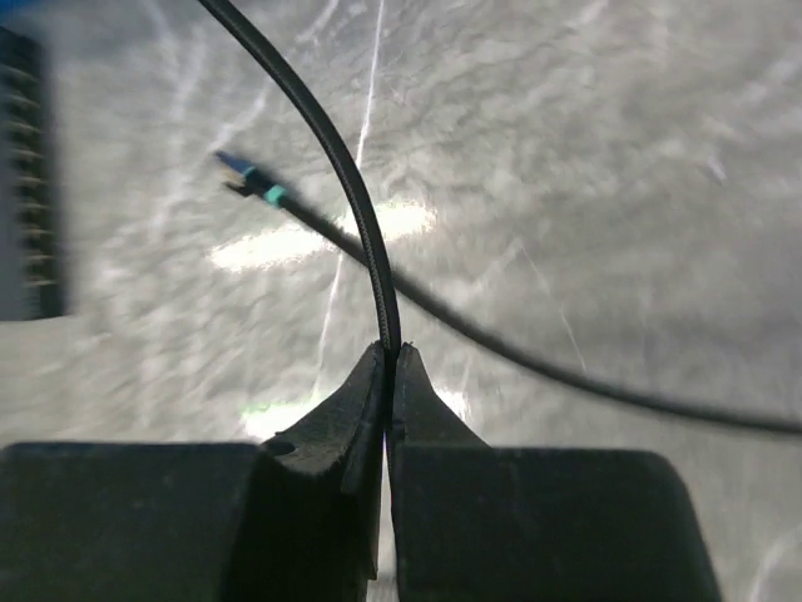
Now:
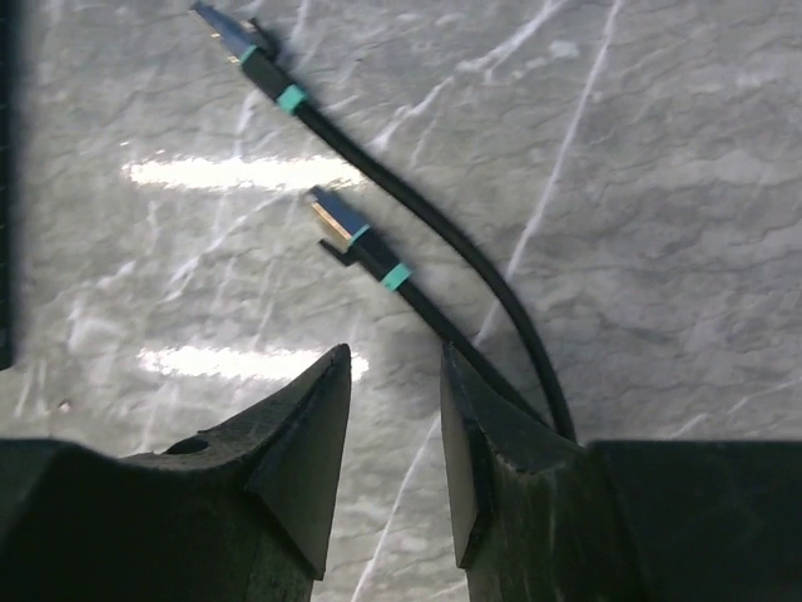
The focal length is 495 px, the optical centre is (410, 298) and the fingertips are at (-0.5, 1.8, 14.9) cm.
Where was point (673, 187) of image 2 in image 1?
[451, 78]
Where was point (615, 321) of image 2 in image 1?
[437, 184]
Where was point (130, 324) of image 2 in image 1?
[134, 266]
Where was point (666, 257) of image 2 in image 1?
[459, 129]
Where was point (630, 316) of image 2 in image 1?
[446, 178]
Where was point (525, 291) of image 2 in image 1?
[370, 179]
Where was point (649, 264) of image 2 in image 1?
[449, 136]
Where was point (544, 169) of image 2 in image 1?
[363, 91]
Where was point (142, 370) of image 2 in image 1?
[146, 297]
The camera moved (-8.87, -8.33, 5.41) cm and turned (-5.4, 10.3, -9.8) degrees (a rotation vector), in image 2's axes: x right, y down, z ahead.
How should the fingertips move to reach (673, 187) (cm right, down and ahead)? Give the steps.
Match in image 1: (451, 78)
Lens distortion: small
Without the rotation = (451, 78) rotated by (5.4, -10.3, 9.8) degrees = (405, 24)
Shift in x = 405 − 673 = -268 px
Pixels from centre = 405 − 410 = -5 px
Depth = (focal length × move right − pixels from centre × move ahead) / shift = (495 × (-8.87) − (-5) × 5.41) / (-268) = (-4390.65 − (-27.05)) / (-268) = -4363.6 / (-268) = 16.3 cm
Right of the camera = (x − centre x) × depth / focal length = (673 − 410) × 16.3 / 495 = 8.7 cm
Down from the camera = (y − centre y) × depth / focal length = (187 − 298) × 16.3 / 495 = -3.7 cm
From the fingertips = (right, down, depth) − fingertips = (8.7, -3.7, 16.3) − (-0.5, 1.8, 14.9) = (9.2, -5.5, 1.4) cm
If I closed now, would that point be between the fingertips? no
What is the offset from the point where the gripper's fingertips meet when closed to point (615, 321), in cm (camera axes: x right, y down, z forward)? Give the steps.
Match in image 1: (437, 184)
Lens distortion: small
Without the rotation = (437, 184) rotated by (5.4, -10.3, 9.8) degrees = (371, 132)
Shift in x = 371 − 615 = -244 px
Pixels from centre = 371 − 410 = -39 px
Depth = (focal length × move right − pixels from centre × move ahead) / shift = (495 × (-8.87) − (-39) × 5.41) / (-244) = (-4390.65 − (-210.99)) / (-244) = -4179.66 / (-244) = 17.1 cm
Right of the camera = (x − centre x) × depth / focal length = (615 − 410) × 17.1 / 495 = 7.1 cm
Down from the camera = (y − centre y) × depth / focal length = (321 − 298) × 17.1 / 495 = 0.8 cm
From the fingertips = (right, down, depth) − fingertips = (7.1, 0.8, 17.1) − (-0.5, 1.8, 14.9) = (7.6, -1.0, 2.2) cm
If I closed now, would that point be between the fingertips? no
